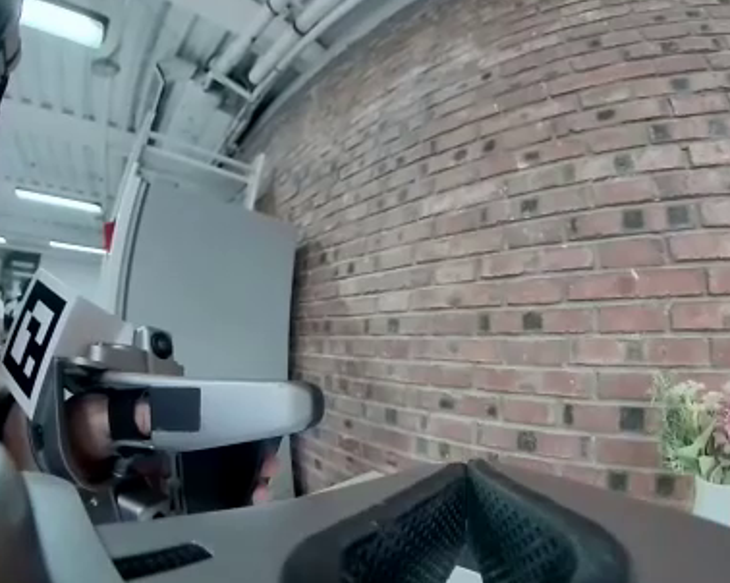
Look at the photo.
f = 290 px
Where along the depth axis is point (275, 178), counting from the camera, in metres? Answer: About 1.636 m.
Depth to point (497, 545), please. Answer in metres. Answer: About 0.068 m.
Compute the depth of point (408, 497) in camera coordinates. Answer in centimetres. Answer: About 7.4 cm.
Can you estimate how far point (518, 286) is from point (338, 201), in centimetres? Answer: About 75.1 cm.
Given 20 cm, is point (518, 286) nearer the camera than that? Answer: Nope.
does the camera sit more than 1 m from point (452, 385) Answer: Nope.
